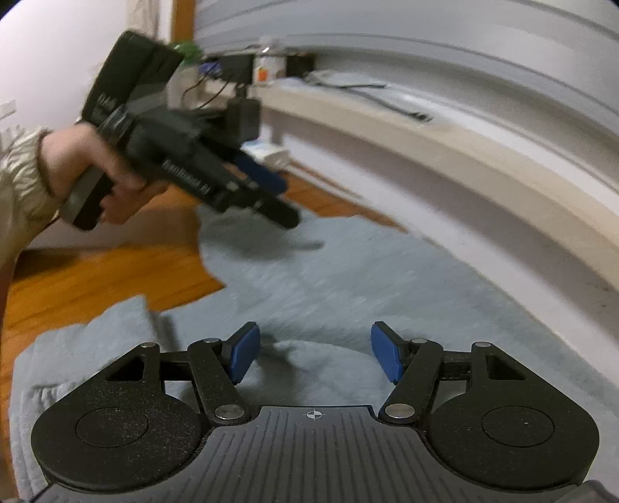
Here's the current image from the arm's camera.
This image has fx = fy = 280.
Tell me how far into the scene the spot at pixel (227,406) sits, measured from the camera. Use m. 0.060 meters
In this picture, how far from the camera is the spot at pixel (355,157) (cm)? 36.1 centimeters
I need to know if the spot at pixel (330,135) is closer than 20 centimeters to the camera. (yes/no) no
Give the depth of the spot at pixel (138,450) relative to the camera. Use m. 0.041 meters
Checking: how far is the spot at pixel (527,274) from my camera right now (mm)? 268 millimeters
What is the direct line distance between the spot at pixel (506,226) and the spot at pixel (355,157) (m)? 0.206 meters
